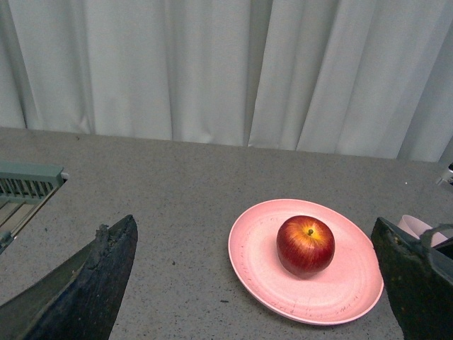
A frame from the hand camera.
Turning the picture 90 degrees anticlockwise into portrait, which half would hold the apple, the top or bottom? top
If the camera had to dodge the apple, which way should it dodge, left or right? left
As a diptych made by cutting this image in two, which panel omits the plate at x=342, y=293, right or left? left
